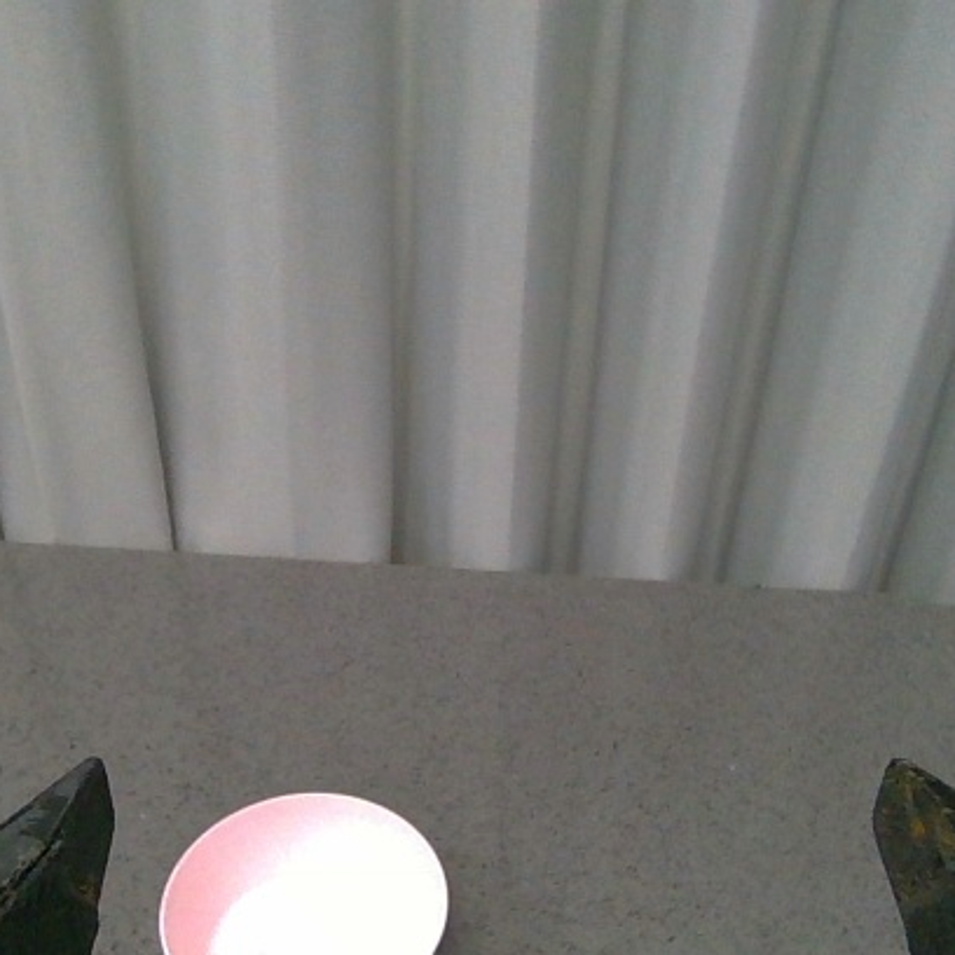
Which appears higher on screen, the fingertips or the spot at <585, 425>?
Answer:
the spot at <585, 425>
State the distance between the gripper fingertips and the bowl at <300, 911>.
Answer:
14.8in
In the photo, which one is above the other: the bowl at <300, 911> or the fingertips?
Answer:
the fingertips
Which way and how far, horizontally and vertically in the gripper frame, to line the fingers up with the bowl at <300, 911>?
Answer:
2.2in to the left, 11.6in down
